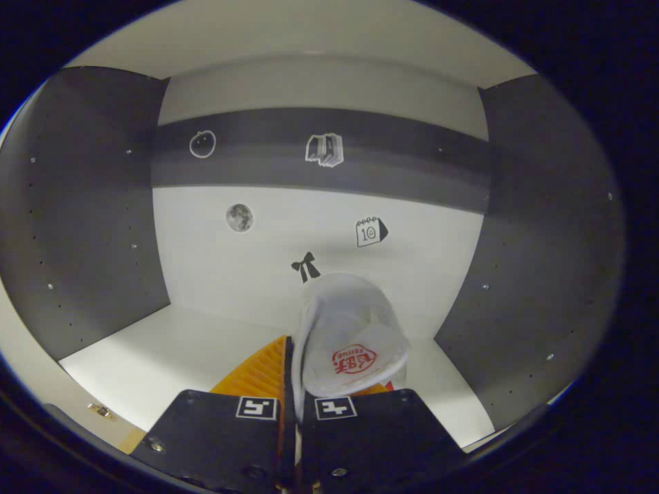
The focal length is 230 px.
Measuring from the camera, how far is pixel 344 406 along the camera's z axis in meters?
0.06

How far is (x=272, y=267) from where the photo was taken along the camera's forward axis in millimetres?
295

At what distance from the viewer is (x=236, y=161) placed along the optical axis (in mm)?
246

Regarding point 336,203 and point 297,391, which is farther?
point 336,203

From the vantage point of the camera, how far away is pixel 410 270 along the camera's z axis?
0.946ft

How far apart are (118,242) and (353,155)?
1.109 ft

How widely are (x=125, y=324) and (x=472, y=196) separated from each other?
0.55 metres

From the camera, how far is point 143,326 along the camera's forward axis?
0.23 m

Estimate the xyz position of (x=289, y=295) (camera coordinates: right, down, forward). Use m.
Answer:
(-0.057, 0.080, 0.310)

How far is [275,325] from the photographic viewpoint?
0.33 m

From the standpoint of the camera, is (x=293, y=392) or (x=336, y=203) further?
(x=336, y=203)

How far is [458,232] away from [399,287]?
12.2 centimetres

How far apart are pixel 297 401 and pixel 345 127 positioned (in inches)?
11.33

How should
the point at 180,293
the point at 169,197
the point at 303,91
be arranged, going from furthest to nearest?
the point at 180,293 > the point at 169,197 > the point at 303,91

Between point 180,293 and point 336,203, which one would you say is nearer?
point 336,203

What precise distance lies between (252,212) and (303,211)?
0.07 metres

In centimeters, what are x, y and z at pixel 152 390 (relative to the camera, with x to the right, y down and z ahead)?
(-17.6, 17.3, 12.3)

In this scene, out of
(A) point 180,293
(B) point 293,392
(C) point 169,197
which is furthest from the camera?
(A) point 180,293

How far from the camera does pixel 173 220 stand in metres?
0.27

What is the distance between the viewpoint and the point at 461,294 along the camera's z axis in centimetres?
28.8

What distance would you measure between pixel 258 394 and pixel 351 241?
22.9 cm

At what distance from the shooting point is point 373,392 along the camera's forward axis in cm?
8.0

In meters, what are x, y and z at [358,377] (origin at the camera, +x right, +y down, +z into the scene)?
(0.017, 0.073, 0.092)
